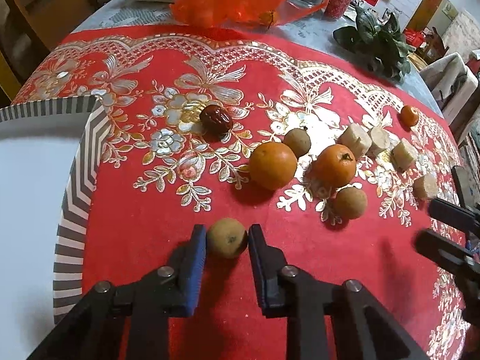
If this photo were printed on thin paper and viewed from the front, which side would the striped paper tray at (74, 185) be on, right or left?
left

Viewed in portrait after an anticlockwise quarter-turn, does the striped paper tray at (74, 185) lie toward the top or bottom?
bottom

